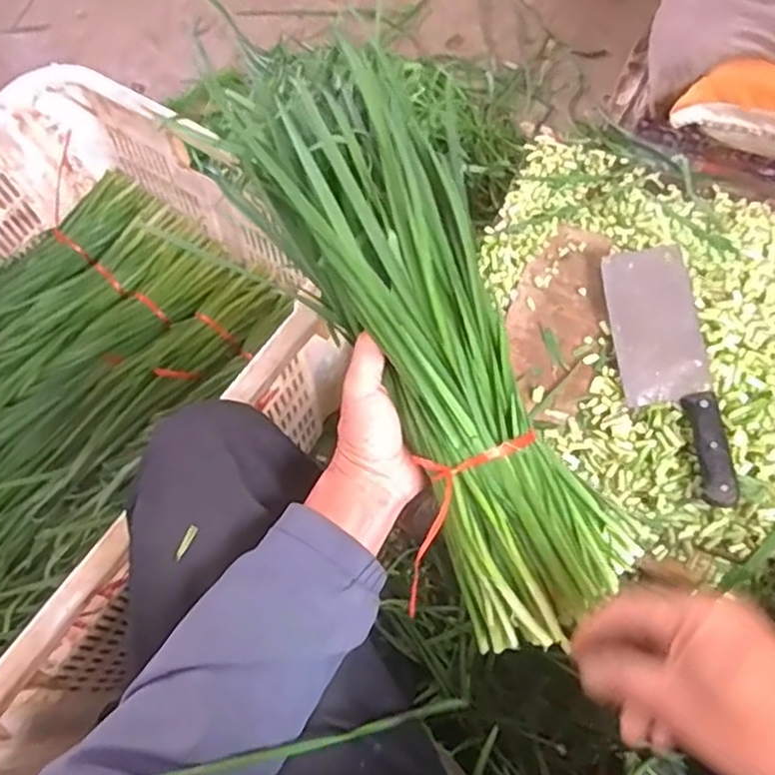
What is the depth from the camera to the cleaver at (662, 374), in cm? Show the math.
Edge pixels: (651, 248), (711, 505)
Physical size across the line of sight ≈ 26.4 cm
Apparent size = √((711 - 651)² + (505 - 248)²) = 264 px
Focal length ≈ 690 px
Distance from the camera = focal length · physical size / apparent size = 690 · 26.4 / 264 = 69.0 cm
